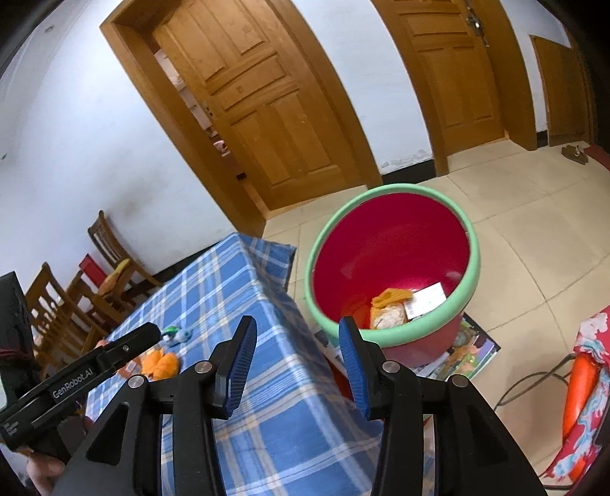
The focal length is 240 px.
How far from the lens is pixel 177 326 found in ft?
1.176

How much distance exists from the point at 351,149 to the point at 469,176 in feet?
2.472

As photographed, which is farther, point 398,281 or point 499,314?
point 499,314

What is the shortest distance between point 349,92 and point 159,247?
1.745 m

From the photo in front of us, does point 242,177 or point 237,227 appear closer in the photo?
point 237,227

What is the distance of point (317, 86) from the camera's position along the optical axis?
1078 millimetres

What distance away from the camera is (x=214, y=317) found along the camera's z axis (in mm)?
327

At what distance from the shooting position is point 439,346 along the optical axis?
0.307 m

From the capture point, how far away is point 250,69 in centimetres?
106.1

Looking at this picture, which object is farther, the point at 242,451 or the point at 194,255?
the point at 194,255

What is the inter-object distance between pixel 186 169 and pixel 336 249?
4.177ft

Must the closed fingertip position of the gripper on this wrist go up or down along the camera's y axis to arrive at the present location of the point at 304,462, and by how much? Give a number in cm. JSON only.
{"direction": "down", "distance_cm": 12.4}

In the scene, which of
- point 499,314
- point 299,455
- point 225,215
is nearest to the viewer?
point 299,455

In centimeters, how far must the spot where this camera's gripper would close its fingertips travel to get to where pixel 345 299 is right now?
30.6

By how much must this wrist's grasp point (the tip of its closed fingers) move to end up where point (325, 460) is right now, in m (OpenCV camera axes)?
(0.019, 0.117, 0.004)

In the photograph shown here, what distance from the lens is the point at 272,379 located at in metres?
0.213

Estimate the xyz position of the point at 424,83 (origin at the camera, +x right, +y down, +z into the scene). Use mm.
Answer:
(649, -923, 834)

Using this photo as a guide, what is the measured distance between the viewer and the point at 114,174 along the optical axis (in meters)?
1.231

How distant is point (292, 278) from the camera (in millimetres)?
1191

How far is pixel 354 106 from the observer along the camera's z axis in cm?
98.7

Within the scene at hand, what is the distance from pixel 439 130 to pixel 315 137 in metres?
0.763

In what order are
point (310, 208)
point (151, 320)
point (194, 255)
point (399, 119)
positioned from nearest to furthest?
point (151, 320) → point (399, 119) → point (310, 208) → point (194, 255)

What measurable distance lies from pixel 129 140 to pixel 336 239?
154.2 cm

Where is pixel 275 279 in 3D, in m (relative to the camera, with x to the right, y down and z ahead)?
(-0.055, 0.042, 0.531)

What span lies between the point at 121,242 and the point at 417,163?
235.0cm

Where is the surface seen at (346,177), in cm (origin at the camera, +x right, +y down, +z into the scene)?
(31.8, -56.2, 149.4)

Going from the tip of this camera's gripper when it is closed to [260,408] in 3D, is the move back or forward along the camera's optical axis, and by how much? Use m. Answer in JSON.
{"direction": "forward", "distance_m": 0.063}
